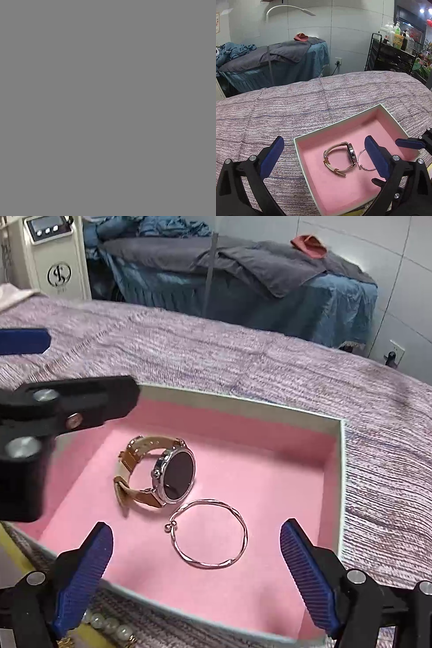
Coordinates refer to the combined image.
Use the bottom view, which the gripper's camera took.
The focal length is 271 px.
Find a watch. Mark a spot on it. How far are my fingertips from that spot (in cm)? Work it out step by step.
Where the fingertips would meet: pixel (199, 526), depth ~ 12.9 cm
Watch: pixel (174, 470), depth ~ 18.1 cm
Ahead = object depth - fingertip depth = 18.1 - 12.9 = 5.2 cm
Right of the fingertips ~ -1.7 cm
Down from the fingertips ~ -2.4 cm
Distance = sqrt(ahead**2 + right**2 + down**2) = sqrt(5.2**2 + (-1.7)**2 + (-2.4)**2) = 6.0 cm
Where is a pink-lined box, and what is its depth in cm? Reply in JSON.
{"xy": [338, 490], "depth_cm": 14.1}
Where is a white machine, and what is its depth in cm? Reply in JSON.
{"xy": [52, 243], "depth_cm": 88.4}
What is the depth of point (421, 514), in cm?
15.7
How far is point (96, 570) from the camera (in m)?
0.093
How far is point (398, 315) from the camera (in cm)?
83.4
